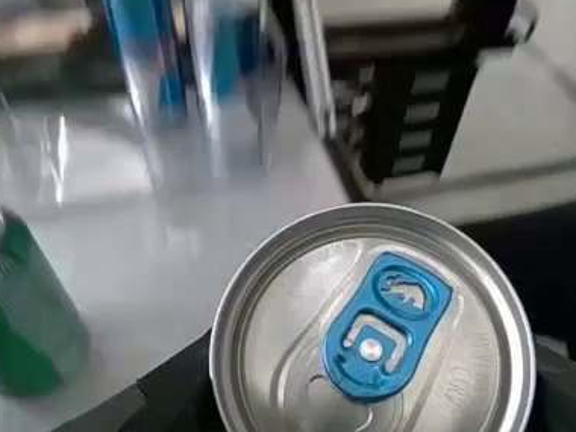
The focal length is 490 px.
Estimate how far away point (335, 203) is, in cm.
42.6
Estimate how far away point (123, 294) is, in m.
0.354
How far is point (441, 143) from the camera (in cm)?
67.7
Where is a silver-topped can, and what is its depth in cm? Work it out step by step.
Pixel: (373, 346)
Opposite edges: (211, 366), (534, 366)
Span in pixels = 534 - 211 = 323 px
Actual span ~ 5.3 cm
Depth = focal length * actual span / span in pixels = 490 * 5.3 / 323 = 8.0 cm
